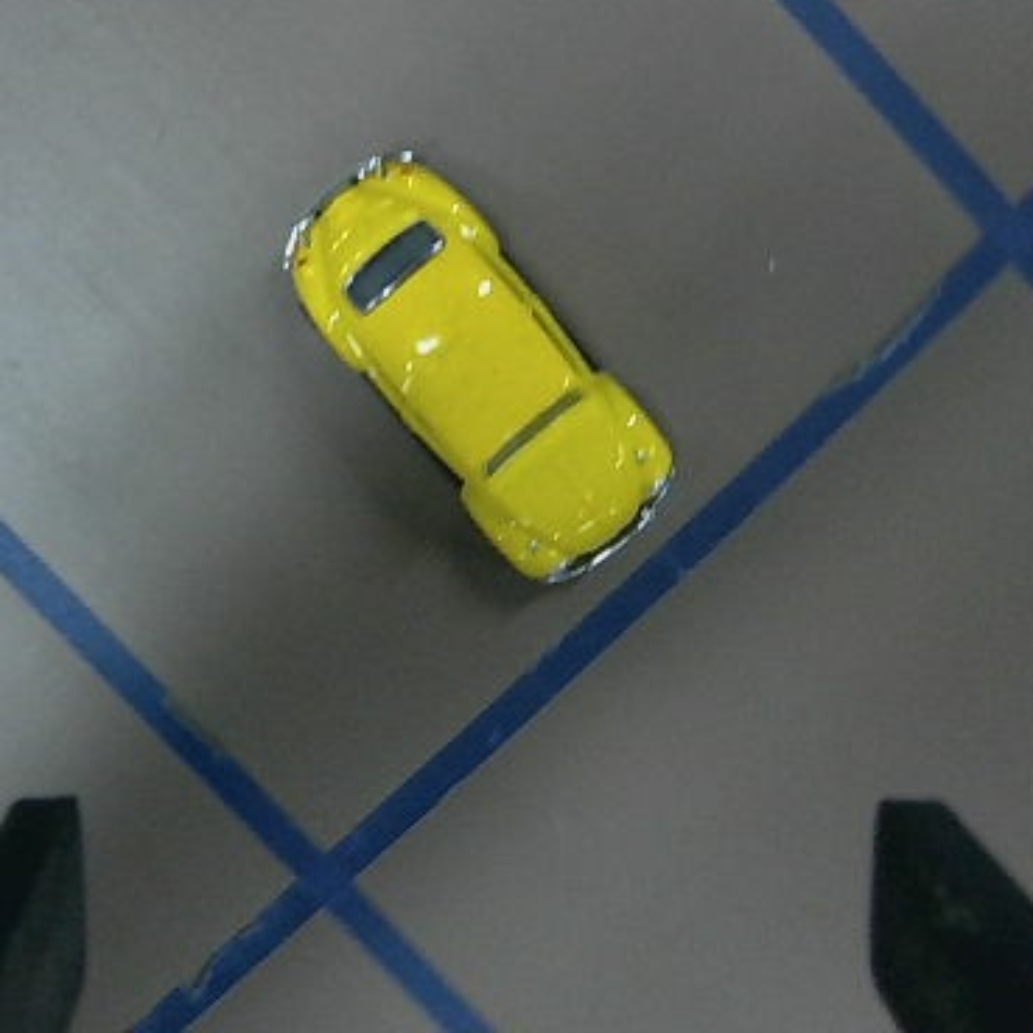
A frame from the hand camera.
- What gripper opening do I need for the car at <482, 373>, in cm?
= 4.2
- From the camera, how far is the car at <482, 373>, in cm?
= 29.9
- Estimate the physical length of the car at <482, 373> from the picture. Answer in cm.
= 11.2
